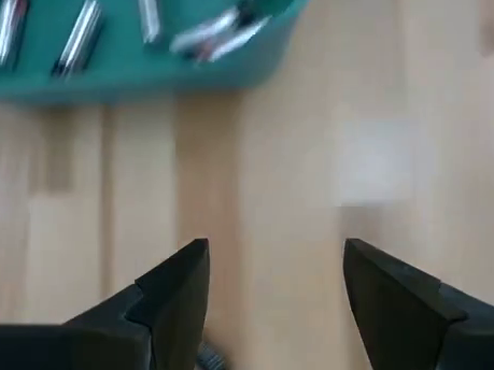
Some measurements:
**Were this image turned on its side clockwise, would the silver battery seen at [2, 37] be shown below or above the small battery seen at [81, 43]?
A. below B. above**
B. above

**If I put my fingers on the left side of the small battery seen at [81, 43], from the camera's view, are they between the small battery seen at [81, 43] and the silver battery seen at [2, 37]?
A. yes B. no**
A. yes

